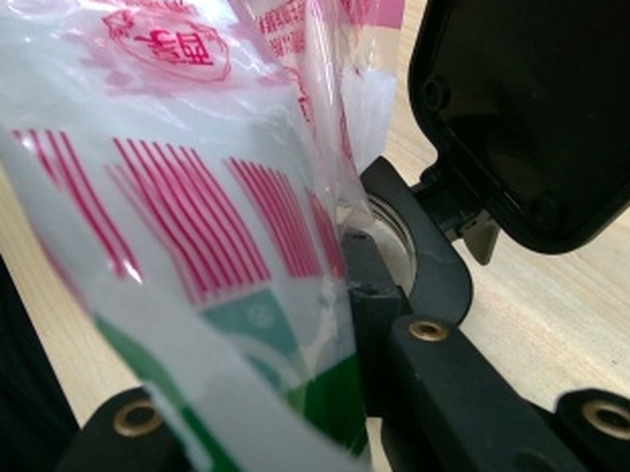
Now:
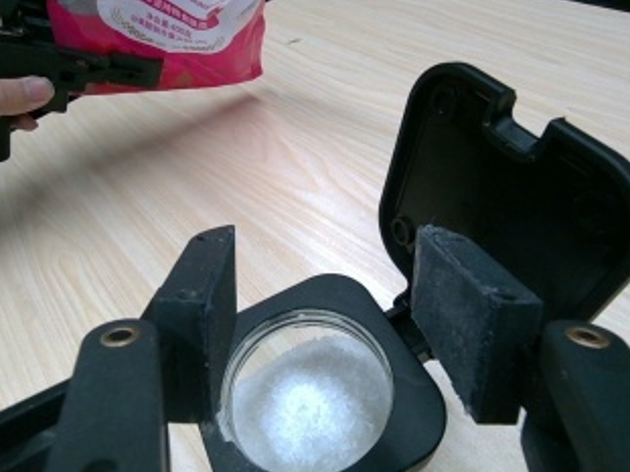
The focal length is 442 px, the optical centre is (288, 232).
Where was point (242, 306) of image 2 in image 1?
hidden
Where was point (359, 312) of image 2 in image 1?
[382, 188]
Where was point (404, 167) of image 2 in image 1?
[442, 10]
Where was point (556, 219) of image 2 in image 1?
out of view
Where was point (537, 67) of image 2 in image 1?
out of view
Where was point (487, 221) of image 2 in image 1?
[542, 63]
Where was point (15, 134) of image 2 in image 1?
hidden
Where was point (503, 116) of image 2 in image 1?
moved
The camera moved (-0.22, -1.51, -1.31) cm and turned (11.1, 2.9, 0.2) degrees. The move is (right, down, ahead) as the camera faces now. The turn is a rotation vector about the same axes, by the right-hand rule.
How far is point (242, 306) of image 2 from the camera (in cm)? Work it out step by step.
Match in image 1: hidden, so can't triangulate
Estimated depth: about 26.5 cm
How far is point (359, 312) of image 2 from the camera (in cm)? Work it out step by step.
Match in image 1: (382, 188)
Lens distortion: small
With the camera's turn undone = (382, 188) rotated by (-11.1, -2.9, -0.2) degrees = (359, 274)
Disparity in y = 274 - 312 = -38 px
Pixels from centre = 274 - 232 = 42 px
Depth = (focal length * move down - pixels from centre * move ahead) / disparity = (442 * (-1.51) - 42 * (-1.31)) / (-38) = (-667.42 - (-55.02)) / (-38) = -612.4 / (-38) = 16.1 cm
